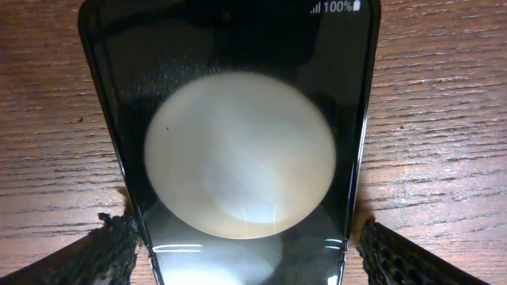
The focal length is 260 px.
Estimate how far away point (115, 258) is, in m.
0.081
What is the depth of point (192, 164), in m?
0.077
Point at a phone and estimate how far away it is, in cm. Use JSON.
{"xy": [161, 43], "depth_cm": 6.5}
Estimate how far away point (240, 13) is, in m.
0.062
